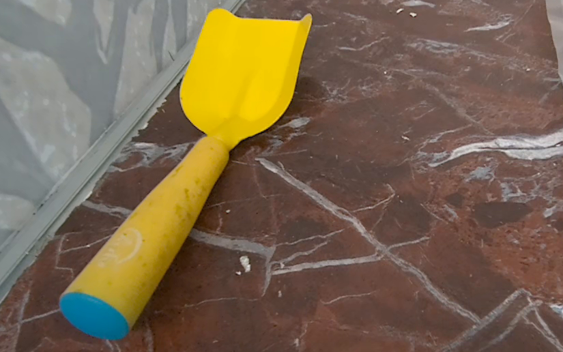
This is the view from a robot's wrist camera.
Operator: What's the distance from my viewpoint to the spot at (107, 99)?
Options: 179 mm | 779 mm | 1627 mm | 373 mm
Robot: 373 mm
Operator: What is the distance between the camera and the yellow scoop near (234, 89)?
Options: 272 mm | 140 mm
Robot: 272 mm
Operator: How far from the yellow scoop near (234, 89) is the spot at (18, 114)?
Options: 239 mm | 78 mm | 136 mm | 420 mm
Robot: 136 mm
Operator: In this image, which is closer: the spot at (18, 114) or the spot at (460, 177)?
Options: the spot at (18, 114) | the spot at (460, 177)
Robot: the spot at (460, 177)
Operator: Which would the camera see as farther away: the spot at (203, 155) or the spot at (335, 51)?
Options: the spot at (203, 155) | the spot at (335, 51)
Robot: the spot at (335, 51)
